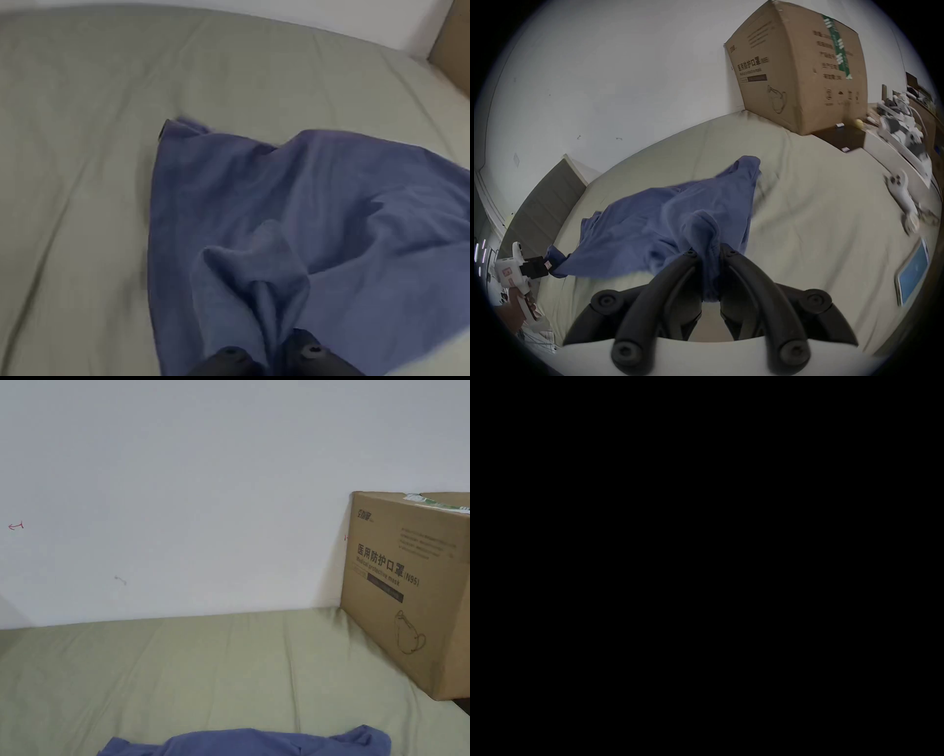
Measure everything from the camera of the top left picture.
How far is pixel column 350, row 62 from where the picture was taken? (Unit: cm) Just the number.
66.2
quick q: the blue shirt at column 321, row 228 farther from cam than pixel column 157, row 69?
No.
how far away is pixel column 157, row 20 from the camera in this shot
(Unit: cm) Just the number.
63.4
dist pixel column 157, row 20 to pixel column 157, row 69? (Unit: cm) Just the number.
27.4
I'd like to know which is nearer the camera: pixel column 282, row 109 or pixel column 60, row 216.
pixel column 60, row 216
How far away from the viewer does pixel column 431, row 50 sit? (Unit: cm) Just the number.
95.5
